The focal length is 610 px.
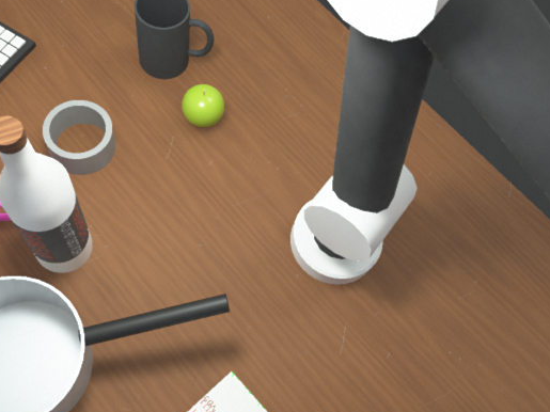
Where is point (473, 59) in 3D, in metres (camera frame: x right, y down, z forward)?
(0.140, -0.103, 0.438)

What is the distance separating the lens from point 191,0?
1006 millimetres

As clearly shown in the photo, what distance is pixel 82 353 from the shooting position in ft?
2.174

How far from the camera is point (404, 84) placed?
514mm

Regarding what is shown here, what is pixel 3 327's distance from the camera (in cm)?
74.8

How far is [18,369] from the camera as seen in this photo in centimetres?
73.0

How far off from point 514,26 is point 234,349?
0.521m

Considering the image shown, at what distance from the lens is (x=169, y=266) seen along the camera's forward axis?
0.817 m

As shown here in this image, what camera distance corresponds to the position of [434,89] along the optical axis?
2.157m

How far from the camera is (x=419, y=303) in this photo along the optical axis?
33.43 inches

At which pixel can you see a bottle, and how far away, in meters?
[40,200], 0.611 meters

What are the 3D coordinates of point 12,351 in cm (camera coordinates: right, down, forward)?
(-32.8, 18.2, 73.7)
